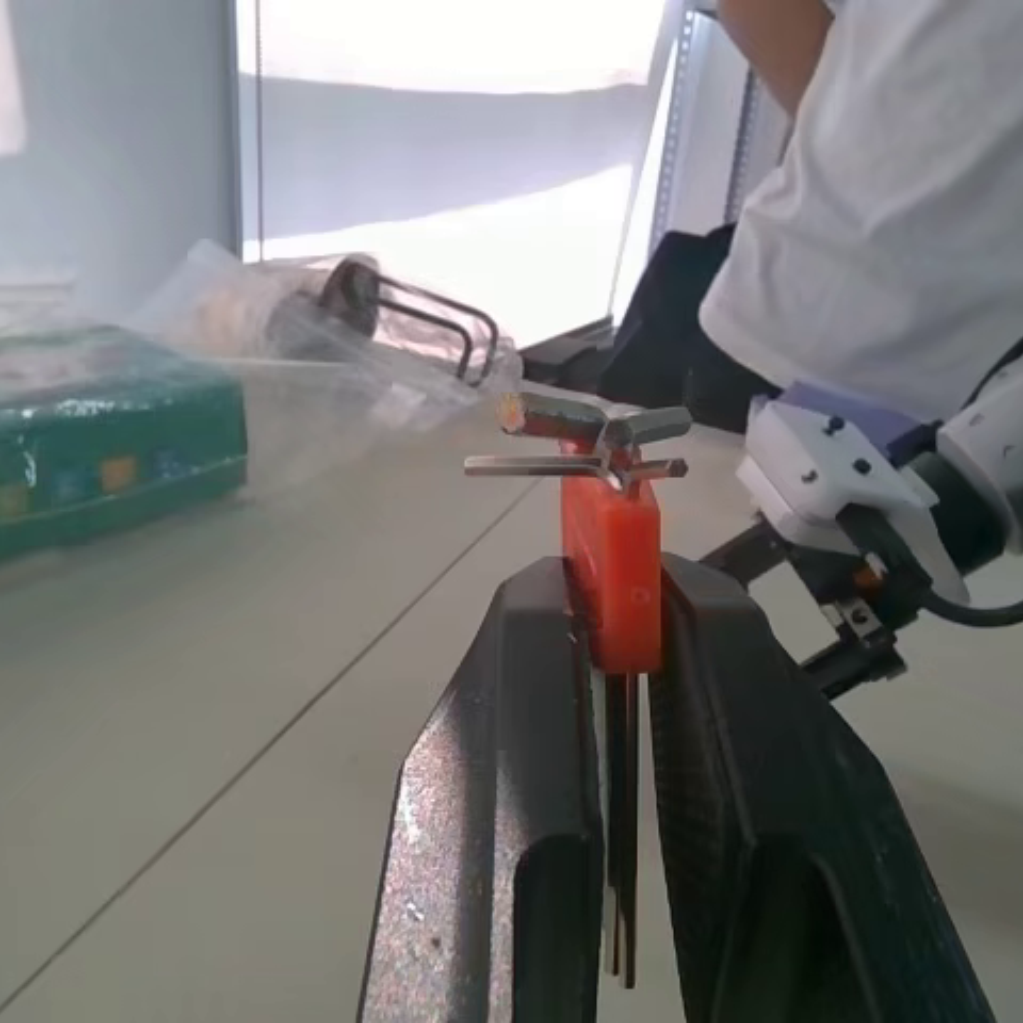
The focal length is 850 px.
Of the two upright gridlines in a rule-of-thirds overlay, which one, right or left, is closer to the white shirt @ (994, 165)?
right

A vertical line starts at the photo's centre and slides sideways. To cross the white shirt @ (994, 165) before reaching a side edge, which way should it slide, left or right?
right

